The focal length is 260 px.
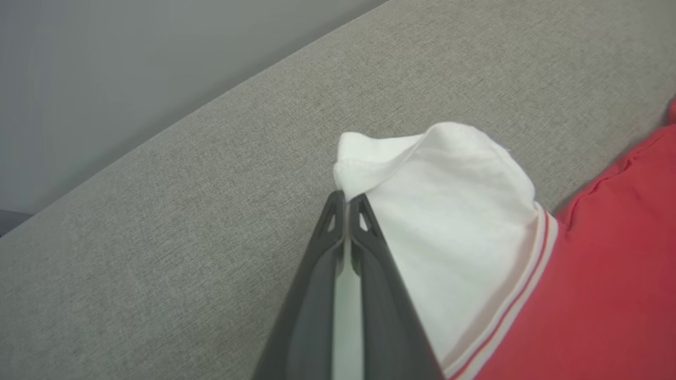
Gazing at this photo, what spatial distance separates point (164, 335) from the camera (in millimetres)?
137

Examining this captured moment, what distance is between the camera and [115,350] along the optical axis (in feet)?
0.442

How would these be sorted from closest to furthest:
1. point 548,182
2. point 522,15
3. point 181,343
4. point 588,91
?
point 181,343, point 548,182, point 588,91, point 522,15

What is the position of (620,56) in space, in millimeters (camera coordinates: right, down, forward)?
(238, -105, 202)

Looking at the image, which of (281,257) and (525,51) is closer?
(281,257)

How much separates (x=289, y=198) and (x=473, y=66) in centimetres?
17.4

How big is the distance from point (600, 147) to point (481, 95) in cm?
8.7

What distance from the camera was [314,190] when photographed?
16.4 centimetres

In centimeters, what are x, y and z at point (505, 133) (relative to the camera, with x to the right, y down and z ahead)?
(11.5, -3.3, 17.5)

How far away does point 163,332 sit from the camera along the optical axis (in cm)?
13.7

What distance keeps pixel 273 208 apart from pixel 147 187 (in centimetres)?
9.1

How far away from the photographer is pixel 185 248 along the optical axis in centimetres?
15.4

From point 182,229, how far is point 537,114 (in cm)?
25.3

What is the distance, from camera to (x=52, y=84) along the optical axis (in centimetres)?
22.7

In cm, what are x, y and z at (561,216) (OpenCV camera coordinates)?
(13.6, 2.1, 15.3)

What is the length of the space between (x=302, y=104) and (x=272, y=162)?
0.171ft

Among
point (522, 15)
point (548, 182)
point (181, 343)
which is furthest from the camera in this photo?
point (522, 15)

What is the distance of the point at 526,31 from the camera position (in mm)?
216

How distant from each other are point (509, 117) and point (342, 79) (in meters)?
0.124

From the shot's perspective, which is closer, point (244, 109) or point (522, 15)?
point (244, 109)

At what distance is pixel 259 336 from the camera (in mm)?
135

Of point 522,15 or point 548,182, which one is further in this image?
point 522,15

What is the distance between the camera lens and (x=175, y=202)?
0.166m
